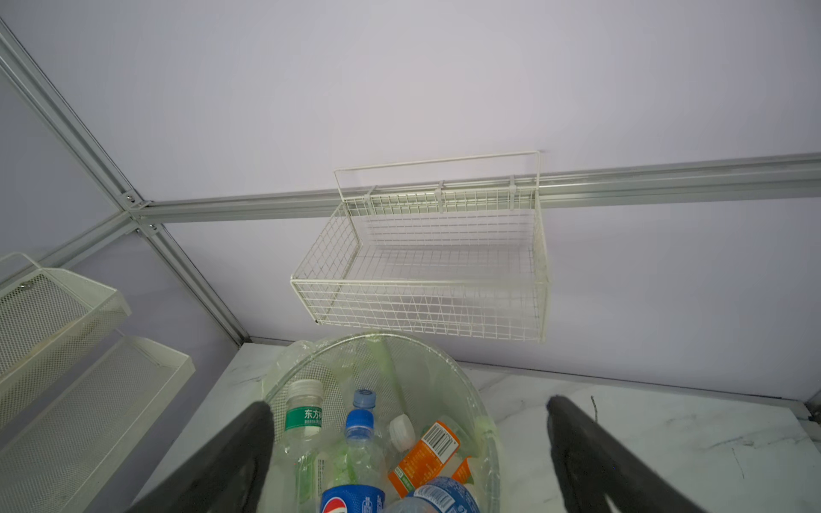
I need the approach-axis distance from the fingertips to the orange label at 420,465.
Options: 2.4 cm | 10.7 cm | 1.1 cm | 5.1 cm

10.7 cm

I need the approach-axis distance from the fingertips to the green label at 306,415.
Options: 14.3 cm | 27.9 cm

14.3 cm

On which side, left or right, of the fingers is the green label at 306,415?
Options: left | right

left

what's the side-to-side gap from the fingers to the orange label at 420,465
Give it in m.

right: 0.014 m

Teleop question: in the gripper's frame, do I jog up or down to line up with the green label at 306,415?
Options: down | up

down

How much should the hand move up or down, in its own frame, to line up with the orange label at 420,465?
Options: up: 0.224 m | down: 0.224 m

down: 0.224 m

